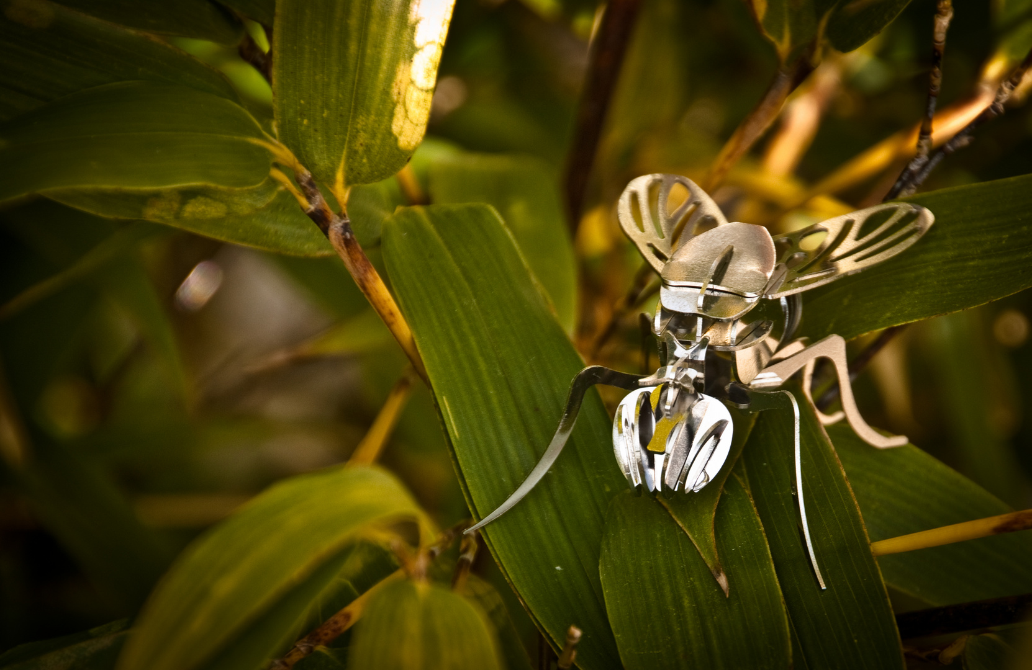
The metallic wasp figure at (728, 331) is roughly 61mm across.
The width of the thin branch at (357, 265) is 4mm.
The span of the bamboo leaf at (687, 593) from edge to edge is 38mm.
Measured point to point, the green leaf at (213, 213) and the thin branch at (357, 265) are 30mm apart.
Based on the photo, the length of the metallic wasp figure at (728, 331) is estimated at 93mm.
